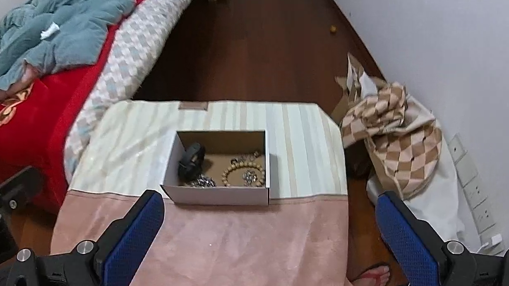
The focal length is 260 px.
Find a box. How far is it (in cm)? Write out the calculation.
Location: (224, 145)
Opposite edges: (216, 130), (216, 205)
Span in the image = 205 − 130 = 75 px
Real span ≈ 13.9 cm
Depth = focal length × real span / span in the image = 260 × 13.9 / 75 = 48.2 cm
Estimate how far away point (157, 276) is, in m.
0.34
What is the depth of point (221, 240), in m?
0.39
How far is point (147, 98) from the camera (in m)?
1.28
